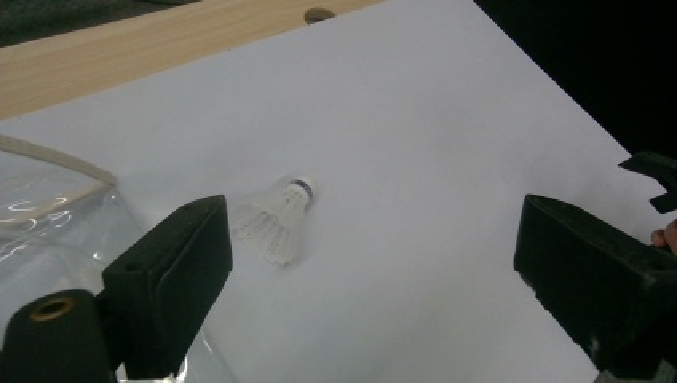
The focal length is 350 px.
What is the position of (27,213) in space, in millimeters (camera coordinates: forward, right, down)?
(264, -238, 17)

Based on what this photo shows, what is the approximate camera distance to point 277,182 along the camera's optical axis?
33.3 centimetres

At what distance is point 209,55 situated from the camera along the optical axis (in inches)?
15.76

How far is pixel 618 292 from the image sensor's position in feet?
0.21

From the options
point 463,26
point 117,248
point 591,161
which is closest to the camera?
point 117,248

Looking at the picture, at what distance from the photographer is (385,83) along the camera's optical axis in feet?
1.40

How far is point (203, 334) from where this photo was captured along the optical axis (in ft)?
0.86

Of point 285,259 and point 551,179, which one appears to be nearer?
point 285,259

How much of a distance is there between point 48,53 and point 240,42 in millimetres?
193

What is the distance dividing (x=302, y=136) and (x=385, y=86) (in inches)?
5.26

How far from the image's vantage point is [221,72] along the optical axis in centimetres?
36.7

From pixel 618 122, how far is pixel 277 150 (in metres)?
0.57

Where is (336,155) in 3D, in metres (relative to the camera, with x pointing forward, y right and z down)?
(0.363, -0.001, -0.037)

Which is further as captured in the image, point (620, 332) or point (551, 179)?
point (551, 179)

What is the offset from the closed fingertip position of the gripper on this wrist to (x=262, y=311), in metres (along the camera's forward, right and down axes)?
(0.169, -0.072, 0.092)

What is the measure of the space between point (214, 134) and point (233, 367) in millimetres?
208

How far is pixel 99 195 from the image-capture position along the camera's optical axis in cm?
28.4

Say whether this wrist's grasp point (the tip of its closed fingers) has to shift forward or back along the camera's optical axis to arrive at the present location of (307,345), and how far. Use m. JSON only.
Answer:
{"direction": "forward", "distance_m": 0.168}

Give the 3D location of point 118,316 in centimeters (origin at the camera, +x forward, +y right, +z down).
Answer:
(6.0, -3.8, 2.2)

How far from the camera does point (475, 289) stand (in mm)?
341

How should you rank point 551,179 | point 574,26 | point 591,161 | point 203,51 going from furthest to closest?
1. point 574,26
2. point 591,161
3. point 551,179
4. point 203,51

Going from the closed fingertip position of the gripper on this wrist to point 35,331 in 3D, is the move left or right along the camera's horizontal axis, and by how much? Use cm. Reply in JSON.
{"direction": "left", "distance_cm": 5.8}

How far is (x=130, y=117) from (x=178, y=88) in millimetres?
54

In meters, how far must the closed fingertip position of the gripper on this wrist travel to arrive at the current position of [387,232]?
0.23

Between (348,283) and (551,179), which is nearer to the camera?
(348,283)

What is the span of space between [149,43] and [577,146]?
55.6cm

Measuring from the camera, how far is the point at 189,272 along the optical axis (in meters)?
0.07
